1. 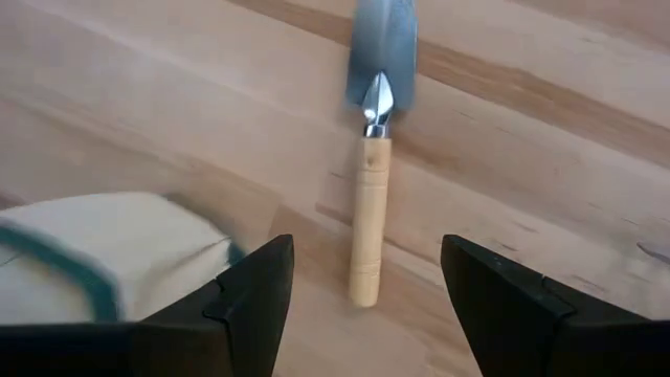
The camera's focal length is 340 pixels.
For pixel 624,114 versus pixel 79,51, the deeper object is pixel 79,51.
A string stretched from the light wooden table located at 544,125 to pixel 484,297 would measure 117 millimetres.
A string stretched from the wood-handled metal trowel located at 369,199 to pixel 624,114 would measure 124 millimetres.
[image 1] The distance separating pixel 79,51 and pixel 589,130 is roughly 293 millimetres.
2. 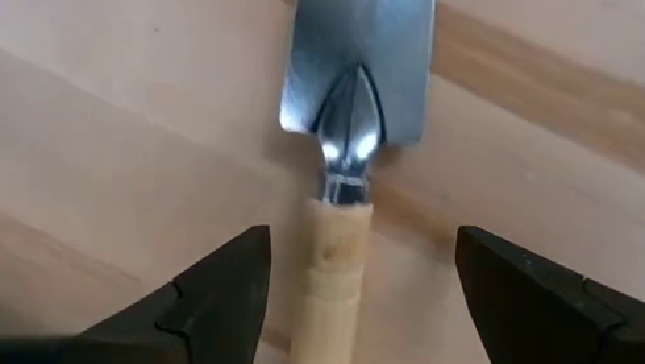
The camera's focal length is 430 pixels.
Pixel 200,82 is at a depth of 115 millimetres.
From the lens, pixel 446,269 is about 118 millimetres away.
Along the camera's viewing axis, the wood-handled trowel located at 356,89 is 101 millimetres out.
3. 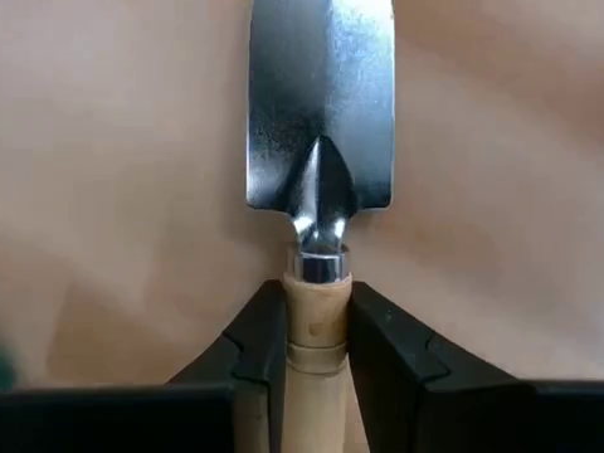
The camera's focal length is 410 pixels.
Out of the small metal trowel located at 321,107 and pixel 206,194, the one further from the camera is pixel 206,194.
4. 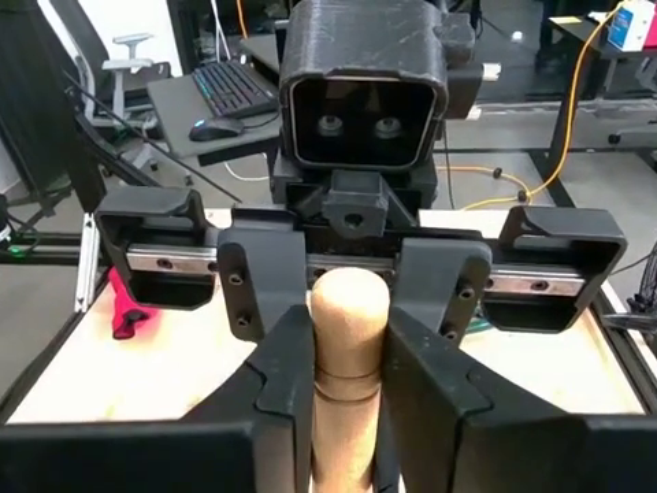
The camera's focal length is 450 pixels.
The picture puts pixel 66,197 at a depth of 2806 millimetres.
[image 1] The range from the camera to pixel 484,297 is 82 millimetres.
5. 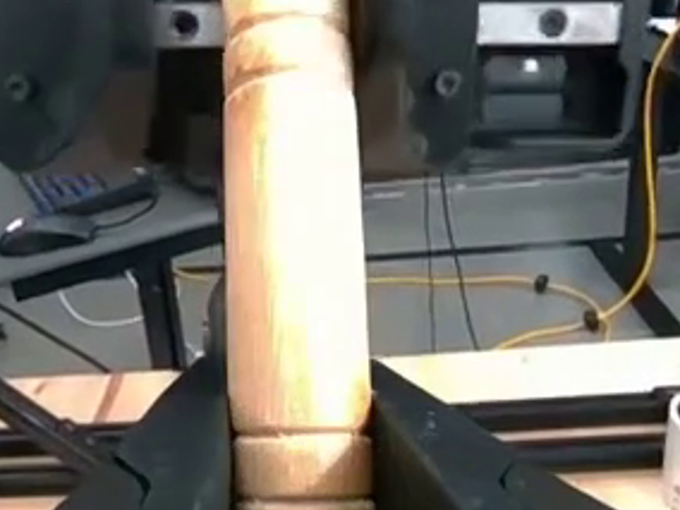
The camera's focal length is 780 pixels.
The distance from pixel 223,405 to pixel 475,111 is 120 millimetres.
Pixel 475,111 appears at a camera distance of 188 millimetres.
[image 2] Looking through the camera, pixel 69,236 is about 131 millimetres away.
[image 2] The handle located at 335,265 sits 107 millimetres from the camera.
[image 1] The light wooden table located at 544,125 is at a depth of 162 millimetres.
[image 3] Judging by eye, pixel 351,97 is 90 millimetres from the camera.
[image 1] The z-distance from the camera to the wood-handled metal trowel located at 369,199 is 178 millimetres.
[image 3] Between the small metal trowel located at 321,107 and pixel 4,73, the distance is 91 millimetres.
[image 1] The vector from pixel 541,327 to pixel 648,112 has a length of 148 millimetres.
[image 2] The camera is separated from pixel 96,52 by 117 millimetres.
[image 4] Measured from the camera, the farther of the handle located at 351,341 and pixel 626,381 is pixel 626,381.
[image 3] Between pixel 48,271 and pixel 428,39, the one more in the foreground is pixel 428,39.
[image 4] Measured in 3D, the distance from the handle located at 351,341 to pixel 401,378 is 14 millimetres.
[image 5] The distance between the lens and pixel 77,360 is 2352 millimetres.
